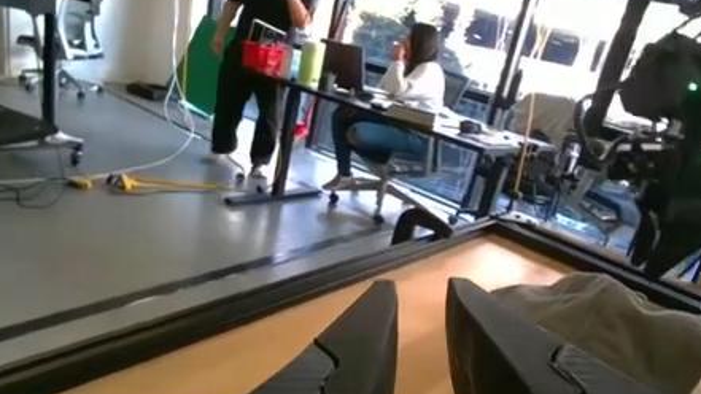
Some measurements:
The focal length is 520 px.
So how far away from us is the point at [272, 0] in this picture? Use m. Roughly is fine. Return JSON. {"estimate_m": 3.1}
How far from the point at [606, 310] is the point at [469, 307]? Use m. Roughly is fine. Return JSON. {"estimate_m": 0.4}
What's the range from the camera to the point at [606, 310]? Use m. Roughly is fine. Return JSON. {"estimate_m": 0.4}
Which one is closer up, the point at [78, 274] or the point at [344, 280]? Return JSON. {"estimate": "point at [344, 280]"}
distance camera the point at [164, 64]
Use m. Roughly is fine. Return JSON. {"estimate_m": 4.9}
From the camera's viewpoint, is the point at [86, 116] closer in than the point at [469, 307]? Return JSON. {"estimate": false}
